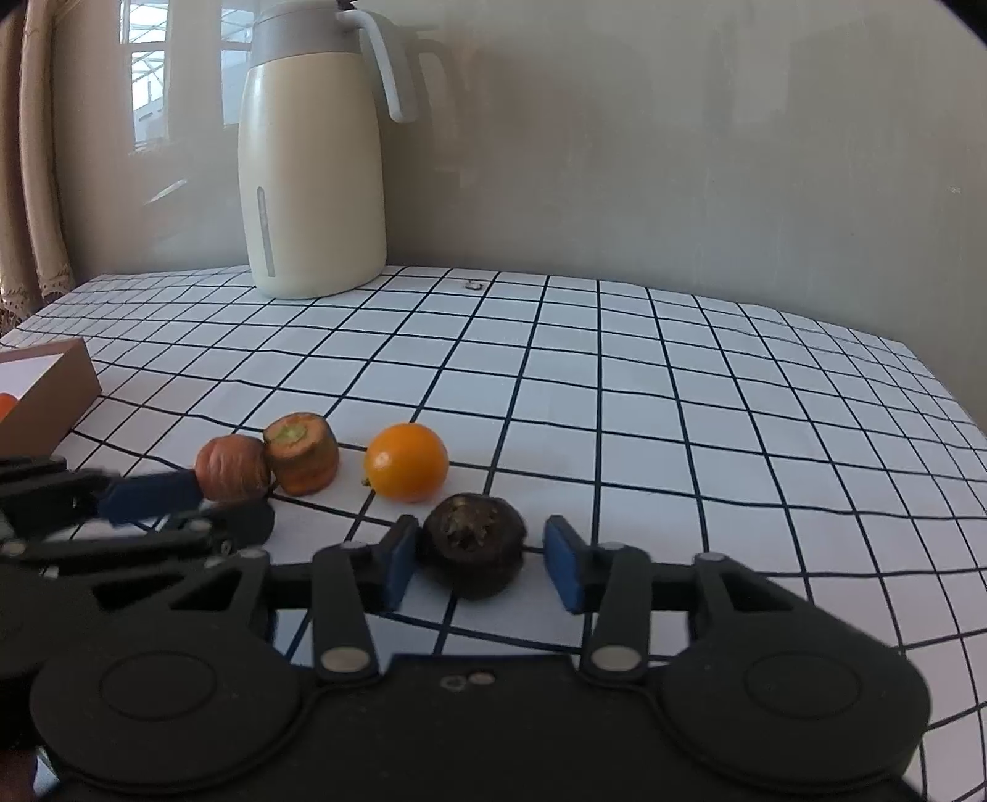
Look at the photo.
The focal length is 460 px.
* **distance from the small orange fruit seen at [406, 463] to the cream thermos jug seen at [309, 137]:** 29.4 cm
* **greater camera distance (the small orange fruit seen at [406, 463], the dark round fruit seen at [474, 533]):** the small orange fruit
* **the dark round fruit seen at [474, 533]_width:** 3.6 cm
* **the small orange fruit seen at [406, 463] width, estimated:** 3.3 cm
